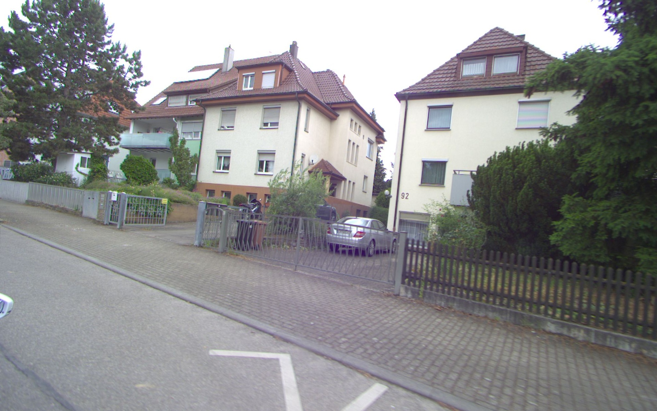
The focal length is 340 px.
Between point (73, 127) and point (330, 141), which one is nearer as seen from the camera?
point (73, 127)

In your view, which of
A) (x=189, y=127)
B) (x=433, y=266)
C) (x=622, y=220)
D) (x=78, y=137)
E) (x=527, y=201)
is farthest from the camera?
(x=189, y=127)

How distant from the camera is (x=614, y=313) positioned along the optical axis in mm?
5676

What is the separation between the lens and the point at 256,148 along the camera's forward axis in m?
22.1

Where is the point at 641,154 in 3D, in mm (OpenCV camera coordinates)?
(4809, -899, 5219)

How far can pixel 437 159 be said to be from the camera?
16.8 m

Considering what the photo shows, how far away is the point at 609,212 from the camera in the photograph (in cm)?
641

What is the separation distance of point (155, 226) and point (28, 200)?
8.20 metres

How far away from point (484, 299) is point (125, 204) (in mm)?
11907

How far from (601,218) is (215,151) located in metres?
22.3

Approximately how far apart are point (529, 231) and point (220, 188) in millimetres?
19530

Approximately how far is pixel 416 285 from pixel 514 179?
4479mm

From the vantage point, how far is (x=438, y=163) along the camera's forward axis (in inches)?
674

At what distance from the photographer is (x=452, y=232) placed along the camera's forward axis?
1028cm

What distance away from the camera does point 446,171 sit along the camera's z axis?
16657mm

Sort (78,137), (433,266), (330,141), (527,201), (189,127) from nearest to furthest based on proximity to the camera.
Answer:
(433,266) → (527,201) → (78,137) → (330,141) → (189,127)

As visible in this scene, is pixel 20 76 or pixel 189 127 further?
pixel 189 127

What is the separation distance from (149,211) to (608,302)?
1415cm

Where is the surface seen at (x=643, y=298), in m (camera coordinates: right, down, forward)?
(5.61, 1.45, 6.06)

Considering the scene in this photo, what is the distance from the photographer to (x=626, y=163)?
19.9ft

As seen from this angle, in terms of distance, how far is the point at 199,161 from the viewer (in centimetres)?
2440

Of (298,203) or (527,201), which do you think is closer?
(527,201)

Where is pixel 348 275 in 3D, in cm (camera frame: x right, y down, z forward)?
(42, 130, 750)
